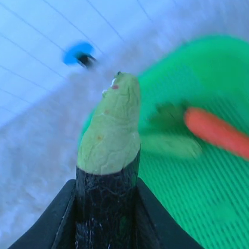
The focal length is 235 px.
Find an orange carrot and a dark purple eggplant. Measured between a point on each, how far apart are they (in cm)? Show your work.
Orange carrot: pixel (228, 138), depth ≈ 29.8 cm
Dark purple eggplant: pixel (109, 141), depth ≈ 7.5 cm
Offset in the image plane ≈ 16.6 cm
Depth offset = 29.8 − 7.5 = 22.3 cm
Total distance = √(offset in the image plane² + depth offset²) = √(16.6² + 22.3²) = 27.8 cm
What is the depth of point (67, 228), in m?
0.07
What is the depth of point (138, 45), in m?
0.50
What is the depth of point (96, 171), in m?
0.07
